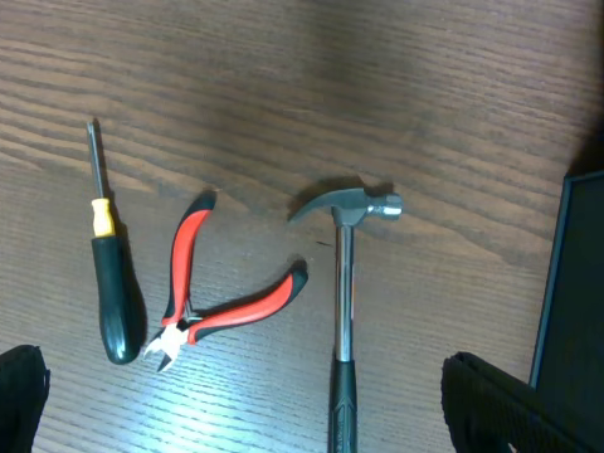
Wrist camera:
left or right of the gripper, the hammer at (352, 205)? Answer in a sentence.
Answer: With the gripper as reference, the hammer at (352, 205) sits to the right.
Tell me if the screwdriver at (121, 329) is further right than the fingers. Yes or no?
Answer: No.
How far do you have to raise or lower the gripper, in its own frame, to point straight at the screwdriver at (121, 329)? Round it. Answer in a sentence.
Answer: The gripper's vertical error to the screwdriver at (121, 329), expressed in its own frame, is 9 cm down.
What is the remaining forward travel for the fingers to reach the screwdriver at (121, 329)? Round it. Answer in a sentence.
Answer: The axial distance from the jaws to the screwdriver at (121, 329) is 12 cm.
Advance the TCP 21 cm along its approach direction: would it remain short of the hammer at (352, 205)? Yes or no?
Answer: No.
